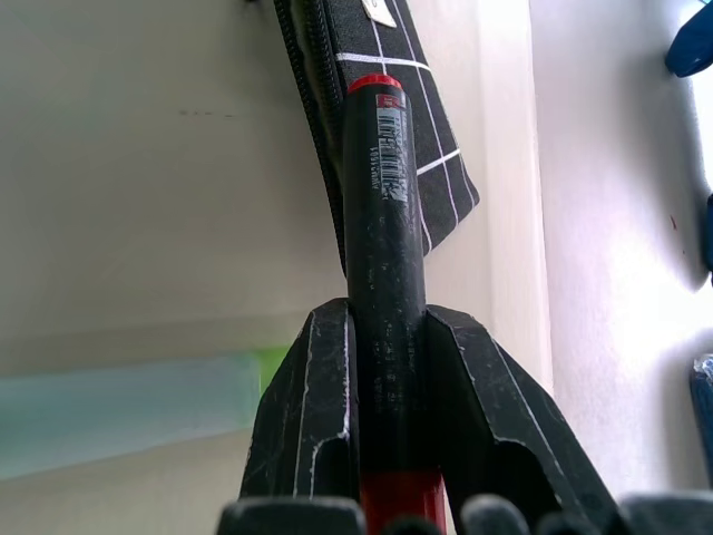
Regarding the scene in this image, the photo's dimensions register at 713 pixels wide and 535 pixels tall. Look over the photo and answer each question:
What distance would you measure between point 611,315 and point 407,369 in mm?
307

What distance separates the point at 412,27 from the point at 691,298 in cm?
39.3

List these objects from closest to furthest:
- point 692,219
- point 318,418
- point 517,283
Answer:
point 318,418 < point 517,283 < point 692,219

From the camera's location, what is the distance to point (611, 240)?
0.337m

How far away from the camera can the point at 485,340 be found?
0.075 meters

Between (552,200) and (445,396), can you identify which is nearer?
(445,396)

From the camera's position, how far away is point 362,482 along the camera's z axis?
76mm

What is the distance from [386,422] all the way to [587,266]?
0.289m

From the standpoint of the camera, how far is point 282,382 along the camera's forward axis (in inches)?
2.67

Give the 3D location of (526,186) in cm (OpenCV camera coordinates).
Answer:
(11.2, -5.1, 28.0)

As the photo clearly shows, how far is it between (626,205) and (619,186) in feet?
0.057

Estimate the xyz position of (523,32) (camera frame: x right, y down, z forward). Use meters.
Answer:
(0.117, -0.159, 0.295)

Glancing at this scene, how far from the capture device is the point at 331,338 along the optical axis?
76 millimetres

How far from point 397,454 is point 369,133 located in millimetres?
71

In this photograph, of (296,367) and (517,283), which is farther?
(517,283)

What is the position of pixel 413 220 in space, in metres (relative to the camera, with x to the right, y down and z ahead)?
(0.014, -0.011, 0.101)

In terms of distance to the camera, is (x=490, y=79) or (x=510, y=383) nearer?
(x=510, y=383)

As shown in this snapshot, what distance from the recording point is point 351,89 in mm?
113

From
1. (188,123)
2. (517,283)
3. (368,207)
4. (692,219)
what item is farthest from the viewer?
(692,219)

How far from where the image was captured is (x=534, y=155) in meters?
0.288

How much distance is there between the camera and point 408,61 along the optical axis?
0.194m

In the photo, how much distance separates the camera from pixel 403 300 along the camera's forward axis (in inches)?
3.48

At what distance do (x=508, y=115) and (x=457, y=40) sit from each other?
0.187 feet
